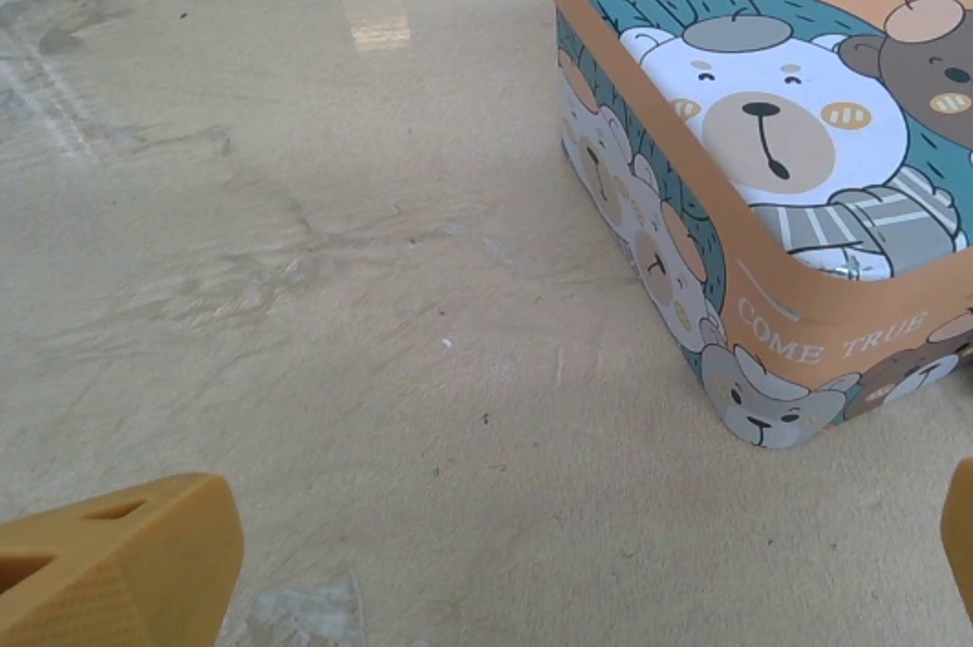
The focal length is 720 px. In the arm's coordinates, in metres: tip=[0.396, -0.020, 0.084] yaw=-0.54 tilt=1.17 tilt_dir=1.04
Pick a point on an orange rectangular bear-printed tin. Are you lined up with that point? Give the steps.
Orange rectangular bear-printed tin: pixel (823, 77)
Going straight down, the gripper lands at: (588, 622)
Offset right in the picture ≈ 0.047 m
Offset up in the picture ≈ 0.081 m
Picture right, in the arm's axes = (cos(yaw), sin(yaw)) = (cos(-0.54), sin(-0.54)) = (0.858, -0.514)
Picture up, in the arm's axes = (-sin(yaw), cos(yaw)) = (0.514, 0.858)
Move = offset right × picture right + offset up × picture up = 0.047 × (0.858, -0.514) + 0.081 × (0.514, 0.858) = (0.082, 0.045) m
Target = tip + move = (0.396, -0.020) + (0.082, 0.045) = (0.478, 0.025) m
Distance to move = √(0.082² + 0.045²) = 0.094 m
Lined up (within 0.02 m)? 0.094 ≥ 0.02, so no
